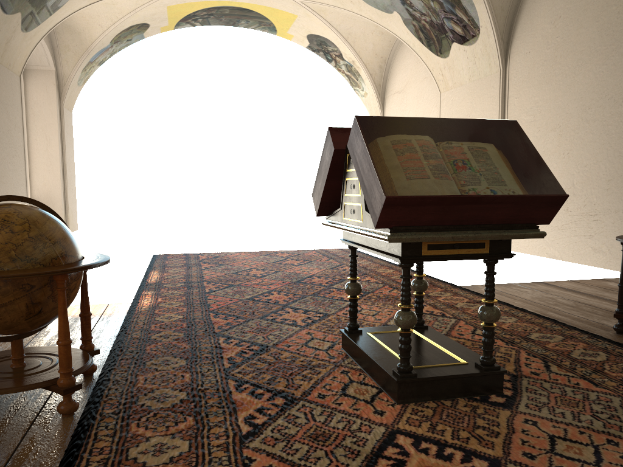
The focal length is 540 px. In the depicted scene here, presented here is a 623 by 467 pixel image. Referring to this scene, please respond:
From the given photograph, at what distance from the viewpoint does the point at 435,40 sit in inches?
567

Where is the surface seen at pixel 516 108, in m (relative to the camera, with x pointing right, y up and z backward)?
(4.63, 3.07, -12.21)

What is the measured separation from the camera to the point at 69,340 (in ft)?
11.5

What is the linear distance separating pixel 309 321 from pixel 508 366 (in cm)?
223

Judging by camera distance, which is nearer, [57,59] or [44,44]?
[44,44]

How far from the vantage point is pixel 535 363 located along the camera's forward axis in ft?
14.6

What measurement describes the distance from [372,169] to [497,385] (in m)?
1.78

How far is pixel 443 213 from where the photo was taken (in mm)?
3358

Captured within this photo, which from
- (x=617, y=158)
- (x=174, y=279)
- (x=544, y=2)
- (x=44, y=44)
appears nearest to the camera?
(x=174, y=279)

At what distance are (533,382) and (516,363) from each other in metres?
0.44

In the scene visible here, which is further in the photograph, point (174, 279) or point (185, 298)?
point (174, 279)

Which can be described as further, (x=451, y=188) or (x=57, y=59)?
(x=57, y=59)

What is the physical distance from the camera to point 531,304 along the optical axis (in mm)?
6803

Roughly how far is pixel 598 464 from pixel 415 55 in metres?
16.3

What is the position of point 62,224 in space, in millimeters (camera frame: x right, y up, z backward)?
(-1751, 142, -3801)

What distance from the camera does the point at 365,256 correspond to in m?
11.5

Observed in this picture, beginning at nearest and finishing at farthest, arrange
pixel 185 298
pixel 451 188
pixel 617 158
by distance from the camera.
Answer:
pixel 451 188 < pixel 185 298 < pixel 617 158

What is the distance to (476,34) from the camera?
1284 centimetres

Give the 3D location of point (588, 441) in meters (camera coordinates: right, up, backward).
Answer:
(1.59, -1.13, -3.10)

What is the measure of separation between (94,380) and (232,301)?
2.88m

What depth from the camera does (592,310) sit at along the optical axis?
6.49m

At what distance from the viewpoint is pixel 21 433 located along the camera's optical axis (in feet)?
10.8

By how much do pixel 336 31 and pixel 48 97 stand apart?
9.55 metres
